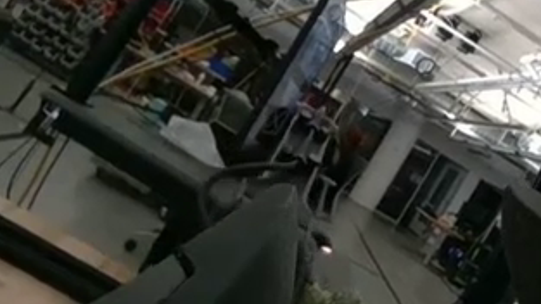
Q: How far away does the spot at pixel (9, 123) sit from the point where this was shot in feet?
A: 13.6 ft
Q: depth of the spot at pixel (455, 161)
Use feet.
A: 17.2 ft
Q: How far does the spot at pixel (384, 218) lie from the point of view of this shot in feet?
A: 17.6 ft
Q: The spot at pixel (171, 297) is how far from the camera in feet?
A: 0.2 ft
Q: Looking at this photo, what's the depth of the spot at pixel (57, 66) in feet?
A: 17.7 ft
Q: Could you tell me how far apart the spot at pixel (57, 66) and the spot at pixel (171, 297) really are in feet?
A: 18.8 ft
